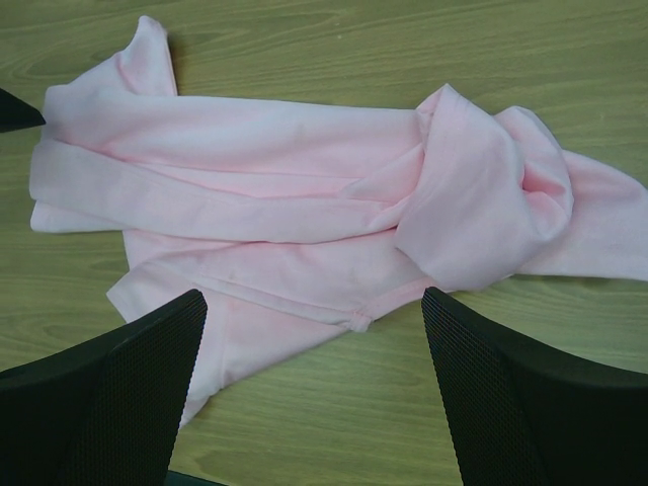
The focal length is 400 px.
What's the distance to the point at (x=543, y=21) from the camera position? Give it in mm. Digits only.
269
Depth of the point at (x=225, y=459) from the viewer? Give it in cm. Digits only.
33.9
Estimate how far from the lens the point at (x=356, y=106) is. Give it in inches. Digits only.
12.2
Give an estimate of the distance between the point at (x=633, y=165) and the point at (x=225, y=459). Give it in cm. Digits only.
37.5
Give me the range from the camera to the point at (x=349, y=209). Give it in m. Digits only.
0.304
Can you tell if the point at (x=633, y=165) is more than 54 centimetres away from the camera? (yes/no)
No
